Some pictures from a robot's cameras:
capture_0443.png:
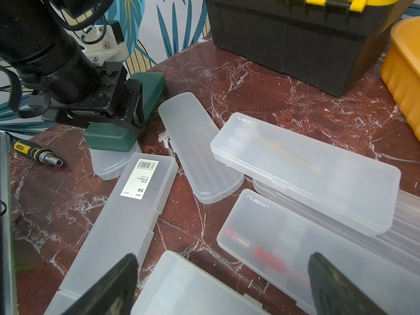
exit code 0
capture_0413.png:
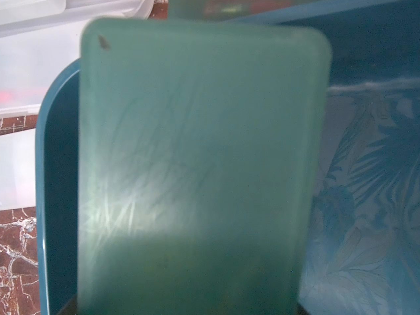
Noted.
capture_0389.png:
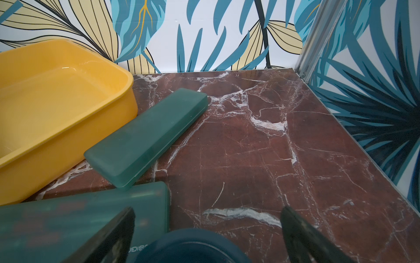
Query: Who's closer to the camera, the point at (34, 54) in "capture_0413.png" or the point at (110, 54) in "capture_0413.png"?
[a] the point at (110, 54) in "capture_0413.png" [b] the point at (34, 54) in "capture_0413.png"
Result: [a] the point at (110, 54) in "capture_0413.png"
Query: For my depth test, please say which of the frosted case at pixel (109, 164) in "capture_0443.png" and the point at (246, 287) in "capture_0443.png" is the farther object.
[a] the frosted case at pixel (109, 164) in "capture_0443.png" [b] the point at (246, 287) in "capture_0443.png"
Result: [a] the frosted case at pixel (109, 164) in "capture_0443.png"
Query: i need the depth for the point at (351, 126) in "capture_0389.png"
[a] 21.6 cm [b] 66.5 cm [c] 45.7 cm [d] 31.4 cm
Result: [d] 31.4 cm
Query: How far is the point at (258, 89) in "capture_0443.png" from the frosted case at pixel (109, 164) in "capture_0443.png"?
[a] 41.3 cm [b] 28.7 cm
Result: [b] 28.7 cm
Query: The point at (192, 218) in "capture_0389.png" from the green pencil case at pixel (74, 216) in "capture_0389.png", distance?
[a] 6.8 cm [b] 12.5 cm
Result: [b] 12.5 cm
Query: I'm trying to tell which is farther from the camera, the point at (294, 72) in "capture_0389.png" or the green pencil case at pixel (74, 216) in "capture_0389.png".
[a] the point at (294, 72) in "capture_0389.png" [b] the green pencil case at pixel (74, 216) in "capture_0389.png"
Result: [a] the point at (294, 72) in "capture_0389.png"
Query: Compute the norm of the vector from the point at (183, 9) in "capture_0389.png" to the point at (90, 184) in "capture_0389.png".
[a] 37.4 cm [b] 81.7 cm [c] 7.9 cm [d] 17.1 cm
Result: [a] 37.4 cm
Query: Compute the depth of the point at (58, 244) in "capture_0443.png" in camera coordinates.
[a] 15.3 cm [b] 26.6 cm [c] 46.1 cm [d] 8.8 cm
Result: [b] 26.6 cm
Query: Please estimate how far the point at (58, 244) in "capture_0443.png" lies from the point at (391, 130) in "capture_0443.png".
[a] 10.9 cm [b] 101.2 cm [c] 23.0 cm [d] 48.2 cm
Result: [d] 48.2 cm
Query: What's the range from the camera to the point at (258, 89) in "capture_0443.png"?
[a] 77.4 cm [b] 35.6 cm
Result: [b] 35.6 cm
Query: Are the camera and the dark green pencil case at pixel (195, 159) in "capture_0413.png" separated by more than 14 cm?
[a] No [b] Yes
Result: [a] No
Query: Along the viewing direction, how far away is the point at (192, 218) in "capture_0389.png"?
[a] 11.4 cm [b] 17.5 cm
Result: [b] 17.5 cm
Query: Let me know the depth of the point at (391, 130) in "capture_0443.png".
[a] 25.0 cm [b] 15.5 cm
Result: [a] 25.0 cm
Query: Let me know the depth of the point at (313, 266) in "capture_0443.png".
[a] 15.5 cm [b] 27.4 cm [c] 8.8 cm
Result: [c] 8.8 cm
